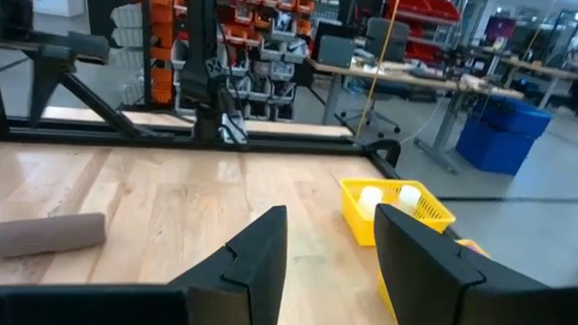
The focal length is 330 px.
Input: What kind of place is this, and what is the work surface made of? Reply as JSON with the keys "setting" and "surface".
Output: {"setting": "workshop or lab", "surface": "light wood"}
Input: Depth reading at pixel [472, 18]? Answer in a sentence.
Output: The depth is 4.84 metres.
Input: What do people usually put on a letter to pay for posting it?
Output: A postage stamp
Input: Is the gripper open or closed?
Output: It's open.
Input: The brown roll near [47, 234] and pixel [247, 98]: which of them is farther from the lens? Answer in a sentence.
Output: That's pixel [247, 98].
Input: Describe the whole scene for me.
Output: A black gripper reaches over a light wooden table that has a rolled-up brownish item on the left and a yellow basket with white items in it on the right. A black frame runs along the far edge of the table. Behind it is a workshop-like room with racks of orange, red and grey bins, desks, a chair and blue containers on the floor.
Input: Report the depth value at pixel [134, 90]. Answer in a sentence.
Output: Pixel [134, 90] sits about 2.53 metres away.
